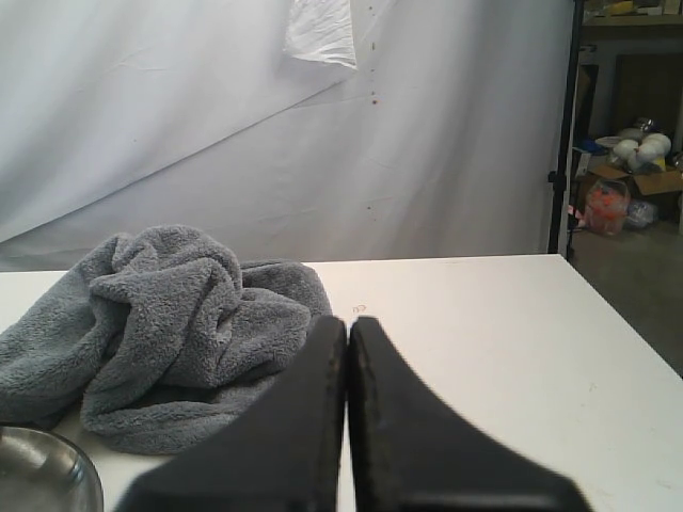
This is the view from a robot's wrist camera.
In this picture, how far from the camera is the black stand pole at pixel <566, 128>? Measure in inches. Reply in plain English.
From the lens, the black stand pole at pixel <566, 128> is about 47.9 inches away.

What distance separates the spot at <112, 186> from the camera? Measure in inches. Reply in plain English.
The z-distance from the camera to the spot at <112, 186> is 47.0 inches.

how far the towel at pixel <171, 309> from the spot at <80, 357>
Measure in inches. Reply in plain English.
The distance of the towel at pixel <171, 309> from the spot at <80, 357> is about 2.9 inches.

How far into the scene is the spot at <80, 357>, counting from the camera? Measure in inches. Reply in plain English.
From where the picture was taken, the spot at <80, 357> is about 15.8 inches away.

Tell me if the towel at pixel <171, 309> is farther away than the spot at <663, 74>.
no

